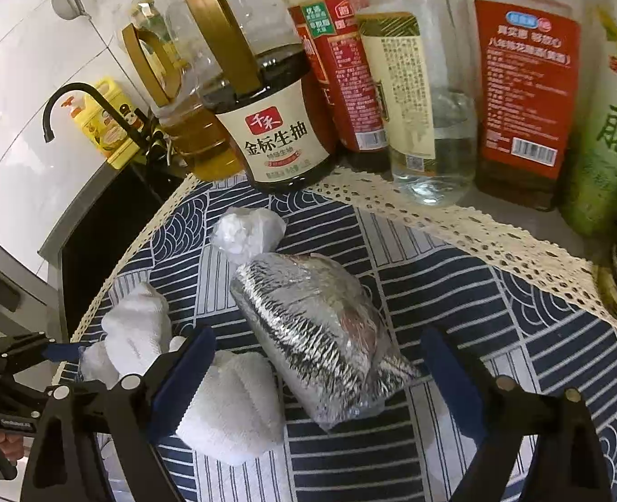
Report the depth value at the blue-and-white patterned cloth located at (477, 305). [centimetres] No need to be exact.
Around 14 cm.
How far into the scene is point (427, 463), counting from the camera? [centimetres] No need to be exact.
Its depth is about 10 cm.
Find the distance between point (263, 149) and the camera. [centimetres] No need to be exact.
21 cm.
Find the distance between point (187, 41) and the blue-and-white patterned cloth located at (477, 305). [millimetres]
319 mm
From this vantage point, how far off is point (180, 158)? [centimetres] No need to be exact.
Close to 41 cm.
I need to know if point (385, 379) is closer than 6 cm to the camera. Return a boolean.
False
